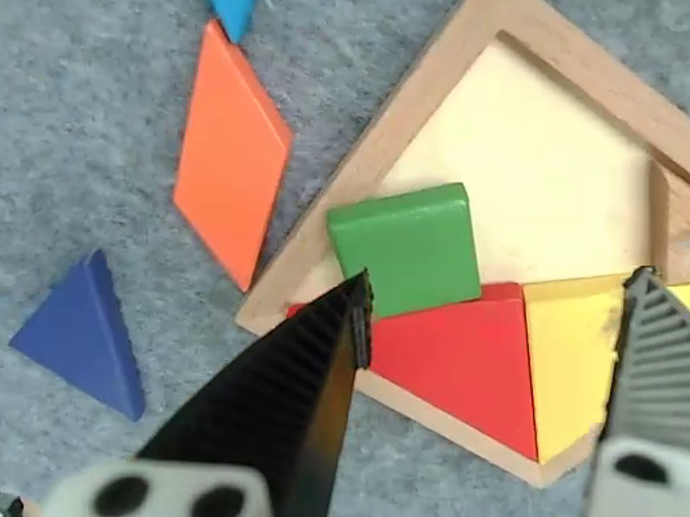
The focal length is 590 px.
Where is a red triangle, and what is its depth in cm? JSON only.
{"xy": [460, 354], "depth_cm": 17.4}
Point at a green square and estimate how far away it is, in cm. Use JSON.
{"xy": [410, 238], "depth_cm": 15.0}
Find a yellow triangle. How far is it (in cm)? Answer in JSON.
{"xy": [571, 314], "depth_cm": 16.4}
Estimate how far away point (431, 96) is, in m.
0.139
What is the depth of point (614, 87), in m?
0.136
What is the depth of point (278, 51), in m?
0.145
